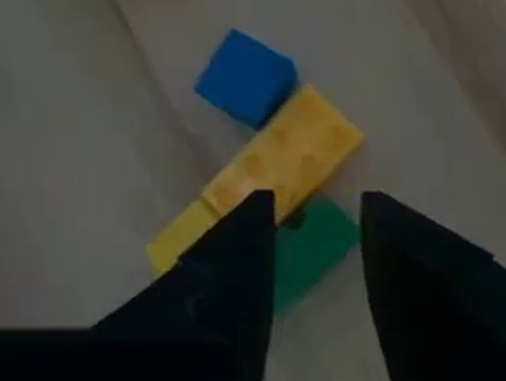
(1) Hey, quick question: would the blue cube at (243, 77) be too wide for the gripper if the fingers open to 1.8 centimetres?
Solution: Yes
(2) To reach the blue cube at (243, 77), which vertical direction in the picture must the green brick at (309, 245) travel?
Solution: up
(3) Vertical direction only, in the image: which way is the blue cube at (243, 77) from the yellow brick at (274, 164), up or down?
Solution: up
